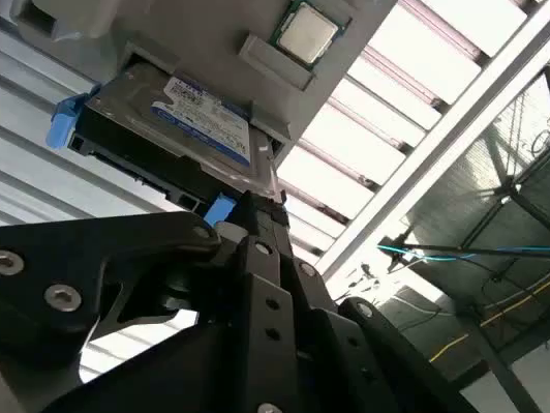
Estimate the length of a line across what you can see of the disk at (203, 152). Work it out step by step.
Physical size ≈ 9.8 cm
Edge pixels: (96, 96), (279, 192)
Size in pixels = √((279 − 96)² + (192 − 96)²) = 207 px
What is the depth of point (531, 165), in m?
1.199
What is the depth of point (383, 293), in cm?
144.7
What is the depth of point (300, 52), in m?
0.285
